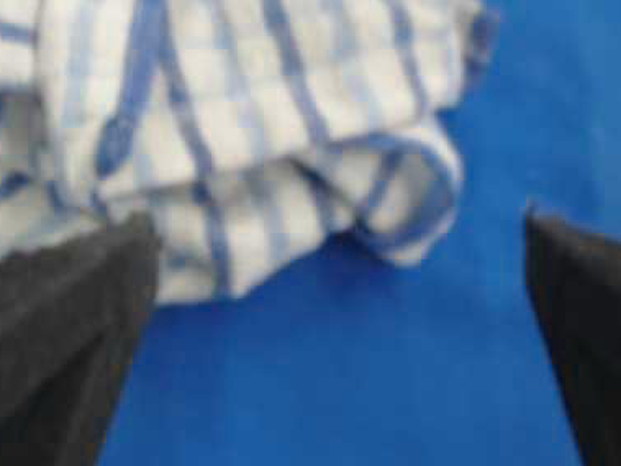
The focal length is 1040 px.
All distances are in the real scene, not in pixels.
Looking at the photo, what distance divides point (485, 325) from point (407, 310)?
0.067 ft

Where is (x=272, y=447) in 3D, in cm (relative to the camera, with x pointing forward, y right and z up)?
(25.5, -0.9, -5.2)

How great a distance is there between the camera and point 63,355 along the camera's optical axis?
12.7cm

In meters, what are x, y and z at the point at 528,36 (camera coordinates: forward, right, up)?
(0.311, 0.066, 0.059)

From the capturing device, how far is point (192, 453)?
0.839ft

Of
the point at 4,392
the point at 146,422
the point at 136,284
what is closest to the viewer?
the point at 4,392

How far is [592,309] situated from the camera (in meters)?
0.128

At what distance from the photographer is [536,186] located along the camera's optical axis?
290 millimetres

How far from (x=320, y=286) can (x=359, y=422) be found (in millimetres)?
39

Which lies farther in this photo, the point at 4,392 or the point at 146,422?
the point at 146,422

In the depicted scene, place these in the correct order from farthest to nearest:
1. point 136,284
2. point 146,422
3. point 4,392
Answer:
point 146,422 > point 136,284 > point 4,392

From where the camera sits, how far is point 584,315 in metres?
0.132

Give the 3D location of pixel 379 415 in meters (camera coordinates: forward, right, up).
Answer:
(0.258, 0.017, -0.045)

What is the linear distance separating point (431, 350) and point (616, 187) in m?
0.073

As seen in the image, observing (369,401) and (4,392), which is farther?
(369,401)

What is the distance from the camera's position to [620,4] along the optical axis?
1.040ft

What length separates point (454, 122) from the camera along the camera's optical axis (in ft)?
0.982

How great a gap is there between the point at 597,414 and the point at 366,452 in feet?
0.412

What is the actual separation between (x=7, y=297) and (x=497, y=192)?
0.191 metres

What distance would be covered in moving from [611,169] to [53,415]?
0.199 meters

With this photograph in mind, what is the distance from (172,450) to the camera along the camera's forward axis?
256mm

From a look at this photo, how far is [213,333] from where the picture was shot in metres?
0.269
